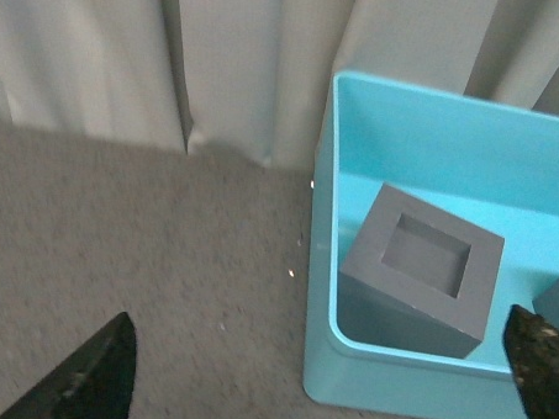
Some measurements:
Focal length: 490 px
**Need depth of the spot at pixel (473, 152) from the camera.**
Roughly 44.4cm from the viewpoint.

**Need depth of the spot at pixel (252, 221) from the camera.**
Roughly 41.8cm from the viewpoint.

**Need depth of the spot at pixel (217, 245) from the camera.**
Roughly 39.2cm from the viewpoint.

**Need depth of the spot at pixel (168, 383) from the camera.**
Roughly 30.9cm from the viewpoint.

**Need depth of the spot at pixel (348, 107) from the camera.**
Roughly 41.7cm from the viewpoint.

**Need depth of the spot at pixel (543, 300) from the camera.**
Roughly 39.6cm from the viewpoint.

